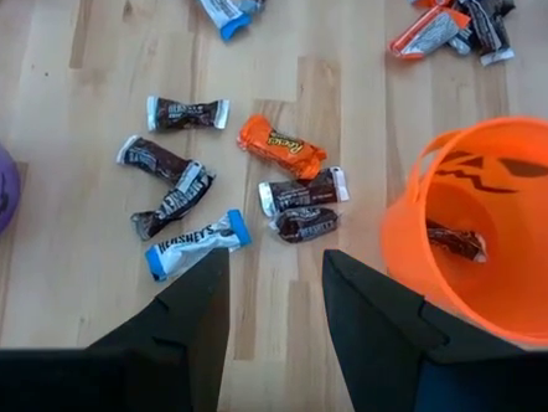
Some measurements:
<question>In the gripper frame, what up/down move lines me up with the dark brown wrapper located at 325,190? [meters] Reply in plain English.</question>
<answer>The TCP, moving up or down in gripper coordinates to center on the dark brown wrapper located at 325,190, needs to go 0.064 metres down.</answer>
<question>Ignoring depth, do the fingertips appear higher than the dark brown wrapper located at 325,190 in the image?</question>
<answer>No.</answer>
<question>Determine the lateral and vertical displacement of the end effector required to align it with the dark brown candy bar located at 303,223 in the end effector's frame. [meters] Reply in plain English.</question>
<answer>Move the gripper 0.042 metres right and 0.085 metres down.</answer>
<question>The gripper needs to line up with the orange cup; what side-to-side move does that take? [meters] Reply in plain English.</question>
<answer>Just about 0.216 metres right.</answer>
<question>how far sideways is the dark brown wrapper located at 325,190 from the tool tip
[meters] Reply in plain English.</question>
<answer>Just about 0.065 metres right.</answer>
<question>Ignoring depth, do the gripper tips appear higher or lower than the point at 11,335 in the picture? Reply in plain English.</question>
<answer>In the picture, the gripper tips appear higher than the point at 11,335.</answer>
